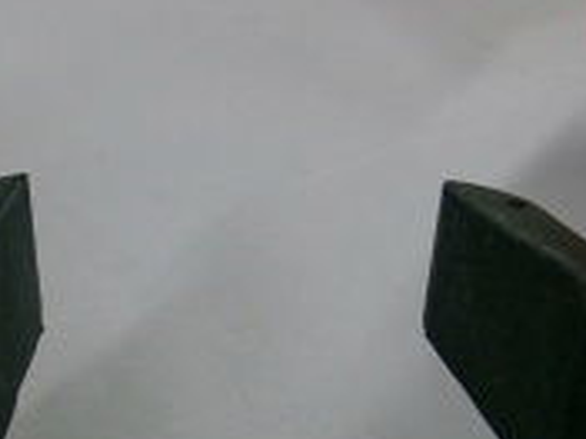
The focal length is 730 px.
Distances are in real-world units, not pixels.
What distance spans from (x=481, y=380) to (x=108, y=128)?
0.106 m

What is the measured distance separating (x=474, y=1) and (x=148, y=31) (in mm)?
104

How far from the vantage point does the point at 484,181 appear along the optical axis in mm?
193

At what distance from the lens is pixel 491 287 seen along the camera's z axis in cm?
9.8

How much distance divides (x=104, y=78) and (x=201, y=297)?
63 mm

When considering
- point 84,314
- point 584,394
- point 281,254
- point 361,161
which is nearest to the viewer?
point 584,394

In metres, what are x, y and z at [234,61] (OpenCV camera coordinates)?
(-0.016, -0.041, 0.191)

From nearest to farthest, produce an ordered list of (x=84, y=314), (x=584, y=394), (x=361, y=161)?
(x=584, y=394)
(x=84, y=314)
(x=361, y=161)

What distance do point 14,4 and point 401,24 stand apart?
4.28 inches

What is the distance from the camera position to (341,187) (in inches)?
7.01

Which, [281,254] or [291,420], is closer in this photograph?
[291,420]

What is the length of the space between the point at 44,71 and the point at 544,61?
0.144 meters

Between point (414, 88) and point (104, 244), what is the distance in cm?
9.9

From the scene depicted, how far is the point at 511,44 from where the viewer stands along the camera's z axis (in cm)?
22.7

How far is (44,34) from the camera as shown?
178 mm

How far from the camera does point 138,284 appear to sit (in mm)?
148

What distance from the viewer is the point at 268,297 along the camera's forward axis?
155mm

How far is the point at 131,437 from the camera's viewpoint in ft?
0.428

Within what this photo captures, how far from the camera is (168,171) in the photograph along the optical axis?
0.166m

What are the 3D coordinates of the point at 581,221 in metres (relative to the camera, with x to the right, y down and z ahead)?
(0.071, 0.001, 0.194)

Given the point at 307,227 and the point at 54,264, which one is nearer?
the point at 54,264

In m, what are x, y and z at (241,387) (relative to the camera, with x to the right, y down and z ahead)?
(-0.011, 0.033, 0.142)

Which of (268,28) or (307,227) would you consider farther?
(268,28)
